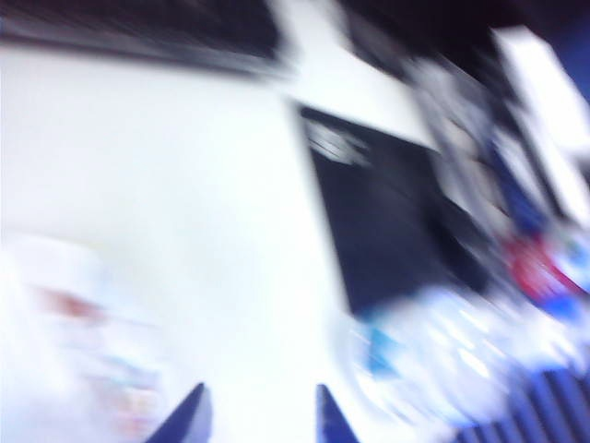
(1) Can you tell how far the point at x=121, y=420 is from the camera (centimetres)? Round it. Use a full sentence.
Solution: Seen from the camera, the point at x=121, y=420 lies at a depth of 20 centimetres.
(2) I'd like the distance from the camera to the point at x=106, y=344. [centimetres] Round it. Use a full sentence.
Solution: The point at x=106, y=344 has a depth from the camera of 21 centimetres.
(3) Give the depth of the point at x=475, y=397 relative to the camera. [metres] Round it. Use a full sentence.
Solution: The camera sees the point at x=475, y=397 at a depth of 0.27 metres.
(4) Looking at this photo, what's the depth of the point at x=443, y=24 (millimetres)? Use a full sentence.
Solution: The point at x=443, y=24 lies at roughly 572 millimetres from the camera.
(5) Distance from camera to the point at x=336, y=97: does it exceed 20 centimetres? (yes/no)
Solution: Yes.
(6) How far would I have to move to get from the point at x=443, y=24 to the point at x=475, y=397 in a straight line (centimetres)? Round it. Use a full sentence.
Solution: In the real scene, the point at x=443, y=24 and the point at x=475, y=397 are separated by 49 centimetres, point to point.
